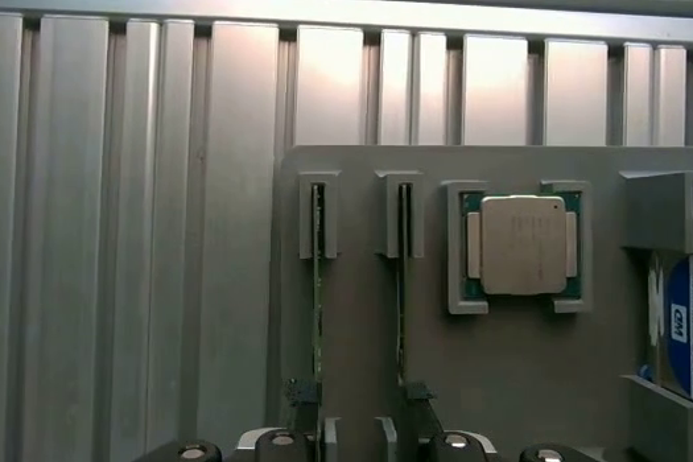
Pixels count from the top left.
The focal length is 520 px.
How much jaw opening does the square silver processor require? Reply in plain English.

Around 0.038 m, I'd say.

